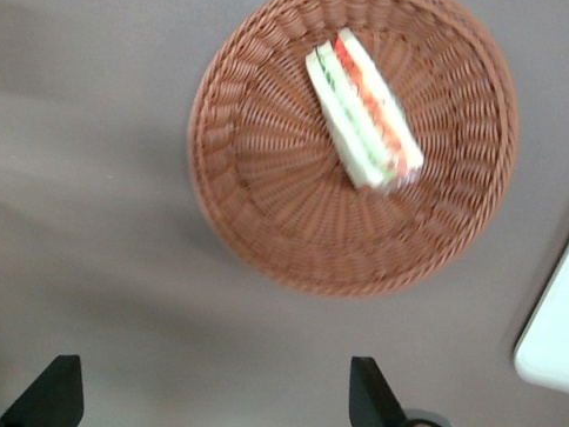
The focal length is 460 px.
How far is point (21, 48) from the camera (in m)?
0.449
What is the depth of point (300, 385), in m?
0.553
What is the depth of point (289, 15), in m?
0.389
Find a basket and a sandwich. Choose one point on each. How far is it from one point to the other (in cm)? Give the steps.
Basket: pixel (262, 222), depth: about 47.4 cm
Sandwich: pixel (363, 109), depth: about 36.3 cm
Difference in the image plane: about 12.0 cm
Depth difference = 47.4 - 36.3 = 11.1 cm
Total distance = sqrt(difference in the image plane^2 + depth difference^2) = sqrt(12.0^2 + 11.1^2) = 16.3 cm
